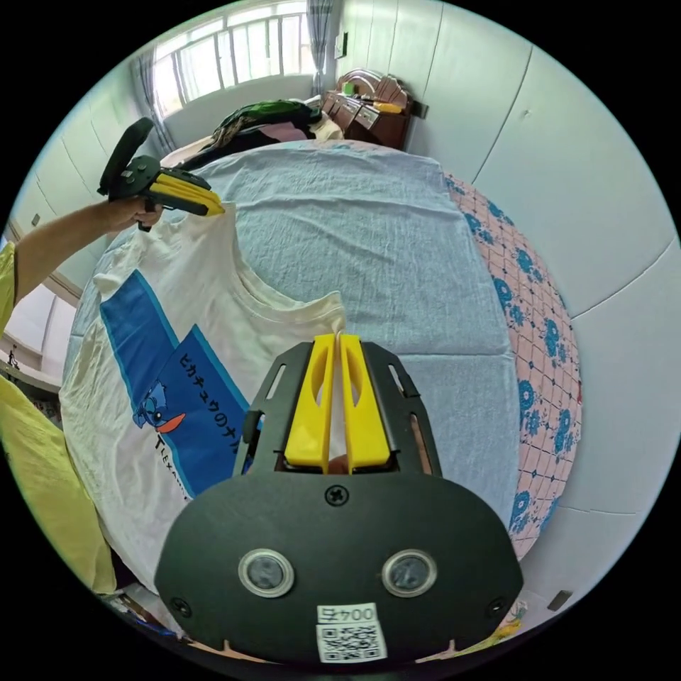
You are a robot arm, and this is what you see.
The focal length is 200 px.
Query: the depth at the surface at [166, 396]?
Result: The depth is 0.220 m.
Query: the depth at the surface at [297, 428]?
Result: The depth is 0.068 m.
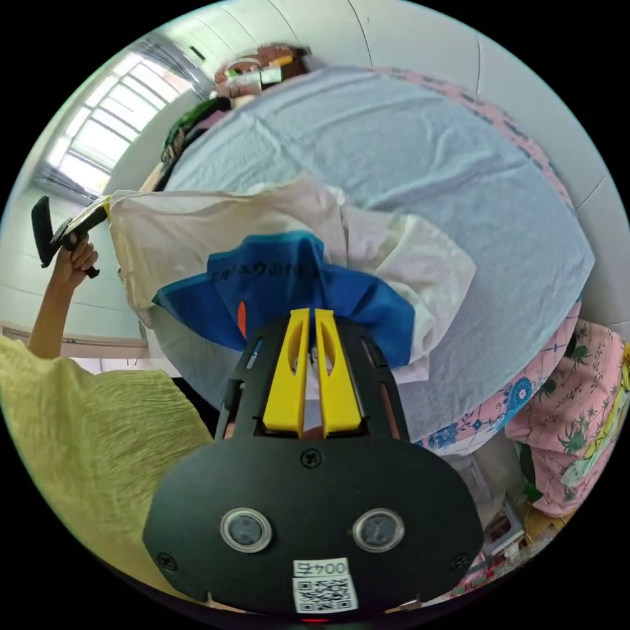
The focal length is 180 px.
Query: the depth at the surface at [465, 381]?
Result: The depth is 0.202 m.
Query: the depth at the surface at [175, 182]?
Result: The depth is 0.503 m.
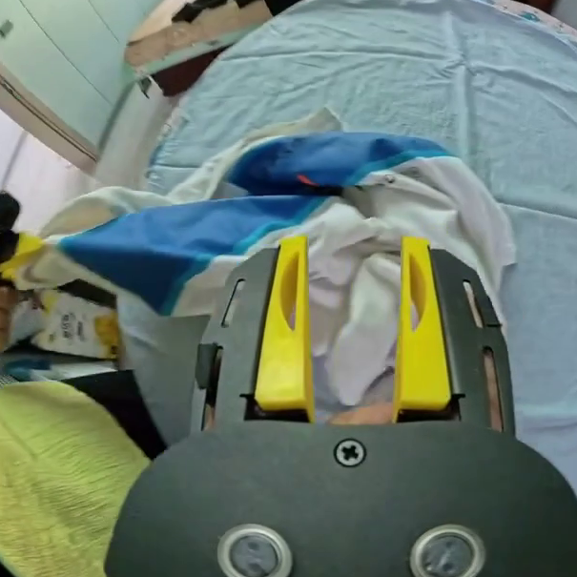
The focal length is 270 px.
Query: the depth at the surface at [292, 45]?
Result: The depth is 0.425 m.
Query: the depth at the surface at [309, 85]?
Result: The depth is 0.395 m.
